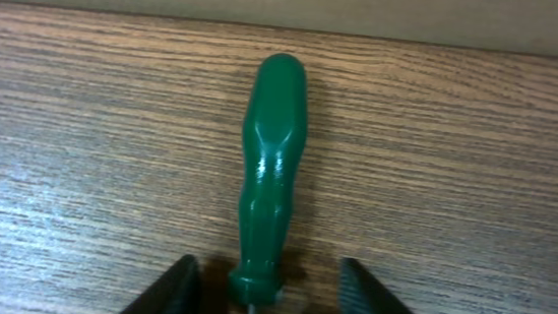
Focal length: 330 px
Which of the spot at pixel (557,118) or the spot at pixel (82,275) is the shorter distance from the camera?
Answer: the spot at pixel (82,275)
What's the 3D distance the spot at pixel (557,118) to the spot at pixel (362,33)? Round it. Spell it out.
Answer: eight centimetres
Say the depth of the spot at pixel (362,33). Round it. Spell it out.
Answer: thirteen centimetres
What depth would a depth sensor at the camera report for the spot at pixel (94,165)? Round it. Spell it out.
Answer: eleven centimetres
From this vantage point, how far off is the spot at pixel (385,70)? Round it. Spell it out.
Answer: twelve centimetres
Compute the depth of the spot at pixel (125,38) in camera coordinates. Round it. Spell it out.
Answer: twelve centimetres
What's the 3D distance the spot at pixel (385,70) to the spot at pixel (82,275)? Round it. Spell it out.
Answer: twelve centimetres
